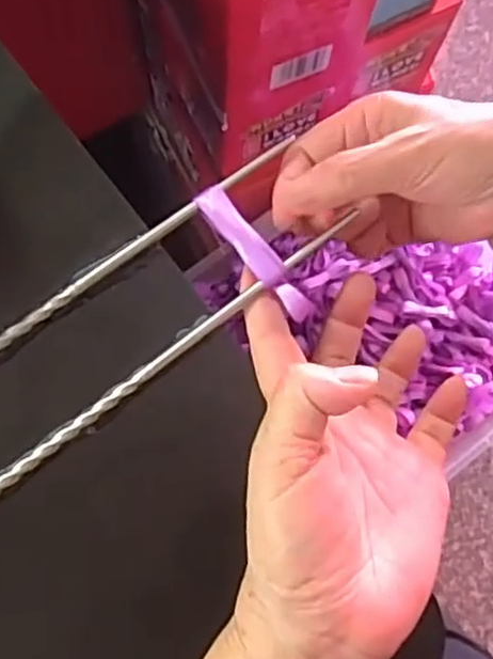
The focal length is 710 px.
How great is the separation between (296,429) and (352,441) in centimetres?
4.6

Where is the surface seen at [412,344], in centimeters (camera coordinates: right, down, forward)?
(7.5, 0.7, 32.3)

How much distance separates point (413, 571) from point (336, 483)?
0.047 m

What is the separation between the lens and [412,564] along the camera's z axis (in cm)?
25.9

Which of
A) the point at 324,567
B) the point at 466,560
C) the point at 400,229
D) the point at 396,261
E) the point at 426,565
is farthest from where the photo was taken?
the point at 466,560

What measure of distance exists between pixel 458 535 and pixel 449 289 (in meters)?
0.496

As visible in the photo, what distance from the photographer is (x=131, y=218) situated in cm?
32.3

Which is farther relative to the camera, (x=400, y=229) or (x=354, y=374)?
(x=400, y=229)

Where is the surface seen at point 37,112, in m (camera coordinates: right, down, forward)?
(-0.096, -0.100, 0.332)

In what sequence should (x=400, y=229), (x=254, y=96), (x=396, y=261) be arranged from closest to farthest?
(x=400, y=229), (x=254, y=96), (x=396, y=261)

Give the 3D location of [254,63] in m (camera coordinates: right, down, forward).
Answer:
(0.005, -0.168, 0.452)

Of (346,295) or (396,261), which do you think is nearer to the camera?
(346,295)

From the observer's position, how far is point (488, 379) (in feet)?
2.261

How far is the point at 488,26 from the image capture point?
1272 millimetres

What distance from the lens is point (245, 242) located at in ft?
1.023

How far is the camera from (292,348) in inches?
11.91

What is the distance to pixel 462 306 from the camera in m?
0.698

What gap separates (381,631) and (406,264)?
1.583 ft

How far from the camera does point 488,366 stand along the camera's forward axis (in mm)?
698

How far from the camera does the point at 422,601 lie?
0.838 feet

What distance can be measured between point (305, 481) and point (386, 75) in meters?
0.468

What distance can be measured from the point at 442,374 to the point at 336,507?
477mm

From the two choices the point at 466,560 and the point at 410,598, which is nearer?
the point at 410,598
